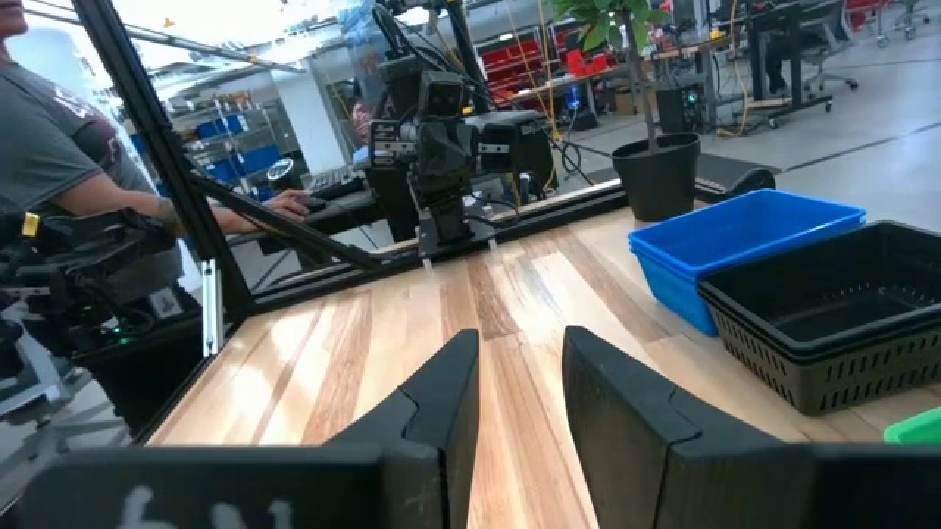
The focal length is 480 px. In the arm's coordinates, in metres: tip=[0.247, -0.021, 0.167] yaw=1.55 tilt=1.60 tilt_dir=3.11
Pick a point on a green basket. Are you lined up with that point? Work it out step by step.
Green basket: at (916, 431)
Going straight down, the gripper lands: below the picture
Offset right in the picture ≈ 0.162 m
Offset up in the picture ≈ 0.084 m
Picture right, in the arm's axes = (cos(yaw), sin(yaw)) = (cos(1.55), sin(1.55)) = (0.021, 1.000)
Picture up, in the arm's axes = (-sin(yaw), cos(yaw)) = (-1.000, 0.021)
Move = offset right × picture right + offset up × picture up = 0.162 × (0.021, 1.000) + 0.084 × (-1.000, 0.021) = (-0.081, 0.164) m
Goal = tip + move = (0.247, -0.021) + (-0.081, 0.164) = (0.166, 0.143) m
Length of the move = √((-0.081)² + 0.164²) = 0.183 m
Lined up (within 0.02 m)? 0.183 ≥ 0.02, so no
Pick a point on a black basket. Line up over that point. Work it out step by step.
Black basket: at (825, 309)
Going straight down, the gripper lands: below the picture
Offset right in the picture ≈ 0.238 m
Offset up in the picture ≈ 0.255 m
Picture right, in the arm's axes = (cos(yaw), sin(yaw)) = (cos(1.55), sin(1.55)) = (0.021, 1.000)
Picture up, in the arm's axes = (-sin(yaw), cos(yaw)) = (-1.000, 0.021)
Move = offset right × picture right + offset up × picture up = 0.238 × (0.021, 1.000) + 0.255 × (-1.000, 0.021) = (-0.250, 0.243) m
Goal = tip + move = (0.247, -0.021) + (-0.250, 0.243) = (-0.003, 0.222) m
Length of the move = √((-0.250)² + 0.243²) = 0.349 m
Lined up to begin with (within 0.02 m)? 0.349 ≥ 0.02, so no
